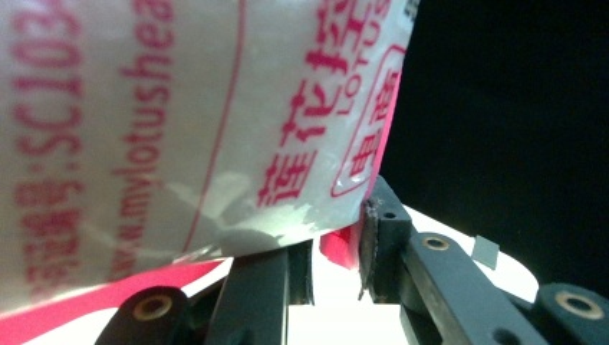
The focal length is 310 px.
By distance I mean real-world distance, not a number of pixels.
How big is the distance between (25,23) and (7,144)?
14 mm

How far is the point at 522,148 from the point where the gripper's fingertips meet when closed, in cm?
20.2

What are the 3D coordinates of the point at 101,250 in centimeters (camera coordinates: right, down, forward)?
(-3.2, 1.2, 4.8)

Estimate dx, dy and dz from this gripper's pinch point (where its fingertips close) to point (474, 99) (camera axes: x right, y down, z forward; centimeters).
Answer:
(12.3, -6.4, 12.9)

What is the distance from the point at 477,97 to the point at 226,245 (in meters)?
0.245

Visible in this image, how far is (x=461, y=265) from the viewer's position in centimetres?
6.6

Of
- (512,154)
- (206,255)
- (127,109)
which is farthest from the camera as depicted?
(512,154)

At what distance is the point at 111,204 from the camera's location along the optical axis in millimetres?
45

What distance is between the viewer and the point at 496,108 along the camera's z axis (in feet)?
0.778

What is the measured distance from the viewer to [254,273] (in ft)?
0.206

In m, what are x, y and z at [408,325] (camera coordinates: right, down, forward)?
(0.024, 0.036, 0.072)

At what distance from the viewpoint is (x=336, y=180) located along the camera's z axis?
0.221 ft

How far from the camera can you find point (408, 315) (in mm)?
73

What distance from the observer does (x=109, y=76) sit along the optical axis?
0.121 feet

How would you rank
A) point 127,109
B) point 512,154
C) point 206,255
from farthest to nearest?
point 512,154 → point 206,255 → point 127,109

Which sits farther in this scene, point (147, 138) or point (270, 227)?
point (270, 227)

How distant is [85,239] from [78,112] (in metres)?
0.020

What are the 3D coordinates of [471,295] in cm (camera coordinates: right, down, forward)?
(3.1, 2.2, 5.7)

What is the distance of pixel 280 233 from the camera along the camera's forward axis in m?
0.068

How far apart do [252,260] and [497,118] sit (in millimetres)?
242

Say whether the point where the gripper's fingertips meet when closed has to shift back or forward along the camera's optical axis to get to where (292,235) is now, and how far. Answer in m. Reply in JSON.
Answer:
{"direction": "back", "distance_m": 0.043}

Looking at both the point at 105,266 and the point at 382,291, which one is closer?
the point at 105,266

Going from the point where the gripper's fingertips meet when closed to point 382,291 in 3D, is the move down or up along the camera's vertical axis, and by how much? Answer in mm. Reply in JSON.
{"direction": "down", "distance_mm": 23}

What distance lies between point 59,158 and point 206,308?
0.041m

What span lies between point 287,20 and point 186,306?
0.052m

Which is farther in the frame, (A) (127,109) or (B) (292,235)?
(B) (292,235)

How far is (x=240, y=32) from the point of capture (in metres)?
0.041
